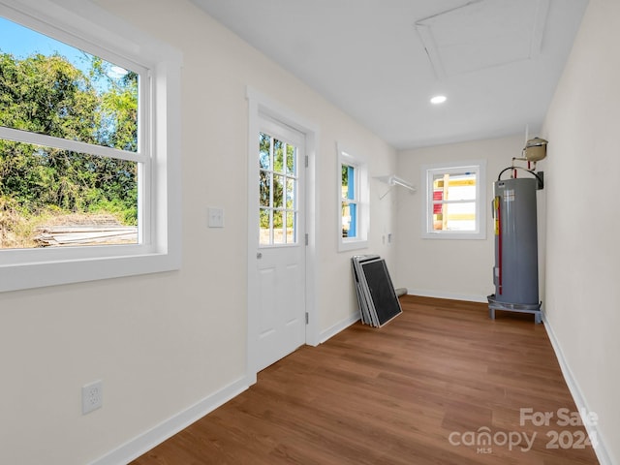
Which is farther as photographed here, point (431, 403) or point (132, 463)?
point (431, 403)

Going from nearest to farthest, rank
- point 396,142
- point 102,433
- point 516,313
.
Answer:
point 102,433 < point 516,313 < point 396,142

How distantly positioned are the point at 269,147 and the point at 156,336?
5.64 ft

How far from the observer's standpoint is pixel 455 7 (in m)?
1.99

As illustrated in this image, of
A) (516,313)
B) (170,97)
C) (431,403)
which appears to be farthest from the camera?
(516,313)

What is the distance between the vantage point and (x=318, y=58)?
262 centimetres

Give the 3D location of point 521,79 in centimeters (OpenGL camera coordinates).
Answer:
(192, 138, -298)

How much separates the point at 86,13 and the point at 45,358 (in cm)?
149

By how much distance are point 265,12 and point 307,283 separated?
7.29 feet

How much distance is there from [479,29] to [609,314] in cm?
189

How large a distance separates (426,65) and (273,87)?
1270 mm

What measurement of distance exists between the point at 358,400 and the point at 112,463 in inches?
55.0

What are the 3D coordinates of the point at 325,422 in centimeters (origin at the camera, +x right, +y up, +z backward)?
(9, -112, -193)

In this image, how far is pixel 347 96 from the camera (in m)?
3.36

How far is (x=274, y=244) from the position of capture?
9.29 ft

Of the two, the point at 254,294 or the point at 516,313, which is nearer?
the point at 254,294

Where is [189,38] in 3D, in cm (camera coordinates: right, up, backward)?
(-71, 115, -194)

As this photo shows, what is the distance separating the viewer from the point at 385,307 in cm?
405

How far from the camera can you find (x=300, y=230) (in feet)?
10.5

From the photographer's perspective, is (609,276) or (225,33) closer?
(609,276)

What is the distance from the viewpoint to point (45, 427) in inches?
52.6

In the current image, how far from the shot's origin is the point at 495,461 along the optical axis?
161 cm

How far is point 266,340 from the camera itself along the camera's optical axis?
8.89ft
